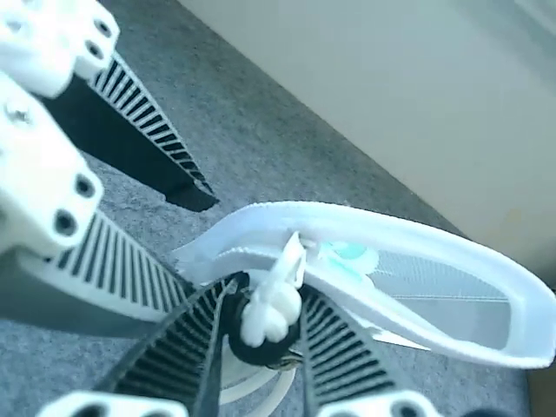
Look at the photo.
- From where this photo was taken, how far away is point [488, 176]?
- Approximately 55.1 centimeters.
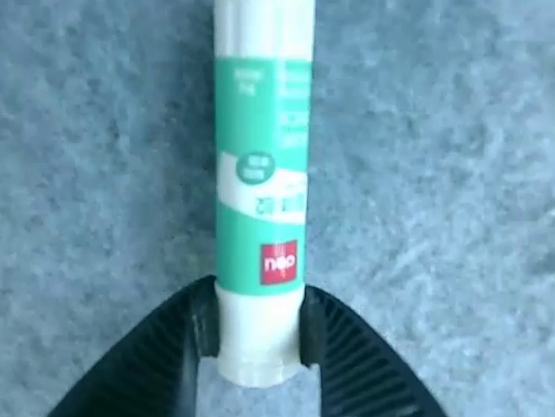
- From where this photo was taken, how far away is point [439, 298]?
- Approximately 13.8 centimeters.
